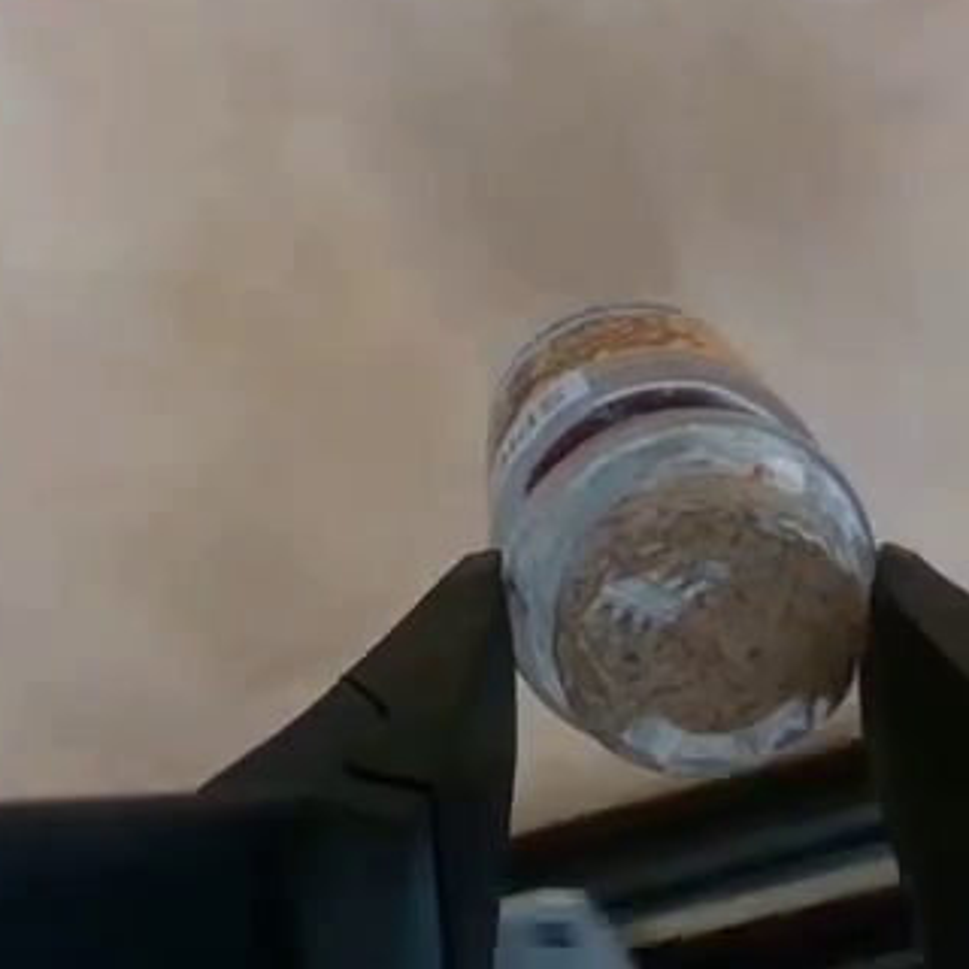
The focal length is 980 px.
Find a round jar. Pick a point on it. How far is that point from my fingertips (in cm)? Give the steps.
Where the fingertips would meet: at (682, 597), depth: about 10.9 cm
Round jar: at (682, 534), depth: about 9.4 cm
Ahead = object depth - fingertip depth = 9.4 - 10.9 = -1.5 cm
Right of the fingertips: about -0.1 cm
Down from the fingertips: about -0.9 cm
Straight-line distance = sqrt(ahead^2 + right^2 + down^2) = sqrt((-1.5)^2 + (-0.1)^2 + (-0.9)^2) = 1.8 cm
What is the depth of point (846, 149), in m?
0.177
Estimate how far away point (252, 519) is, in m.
0.214
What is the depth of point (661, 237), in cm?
18.5
